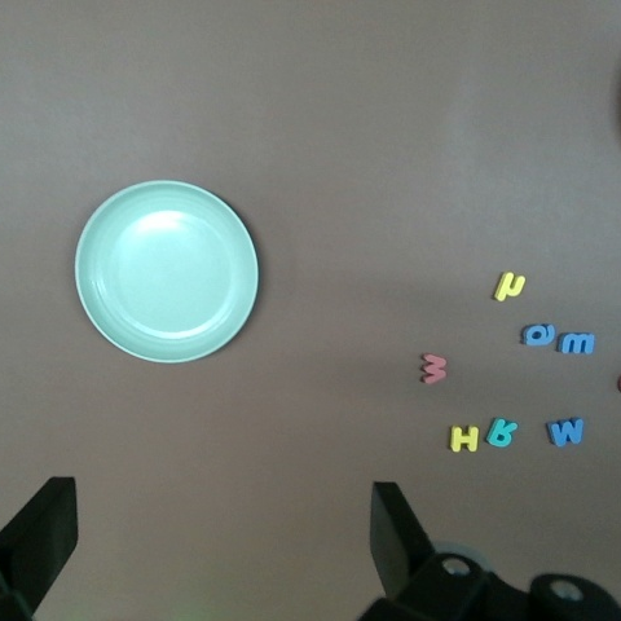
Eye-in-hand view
Input: For the fingers to point straight at the green plate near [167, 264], how much horizontal and vertical travel is needed? I need it in centimeters. Digits only. Count left and up as positive.
Output: 9.0, 8.5
Input: If we only count the gripper's forward direction, how far is the green plate from the fingertips? I need it in centimeters. Digits only.
Output: 40.8
